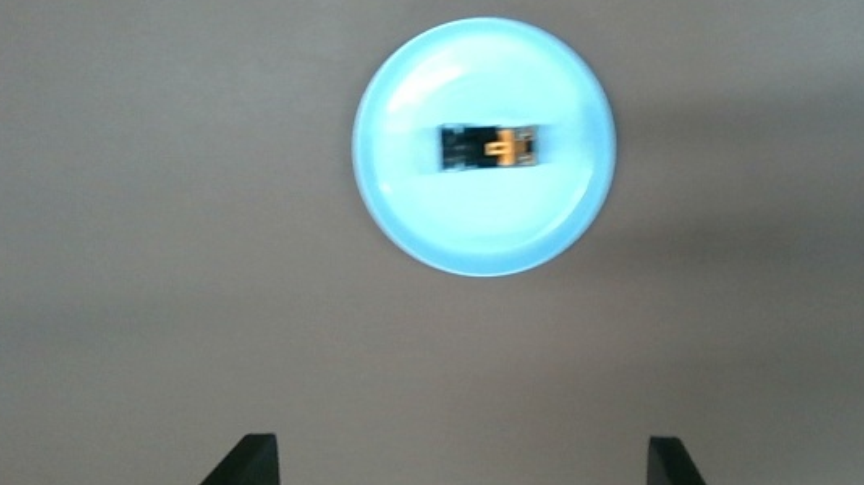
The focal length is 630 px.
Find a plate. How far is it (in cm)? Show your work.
Pixel: (405, 209)
Opposite edges: (351, 147), (615, 147)
Apparent size = 615 - 351 = 264 px
Physical size ≈ 19.1 cm
Depth = focal length · physical size / apparent size = 630 · 19.1 / 264 = 45.6 cm
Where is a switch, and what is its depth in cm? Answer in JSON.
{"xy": [492, 149], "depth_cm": 43.4}
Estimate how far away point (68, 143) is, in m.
0.47
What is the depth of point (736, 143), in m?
0.47
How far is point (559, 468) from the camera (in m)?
0.53
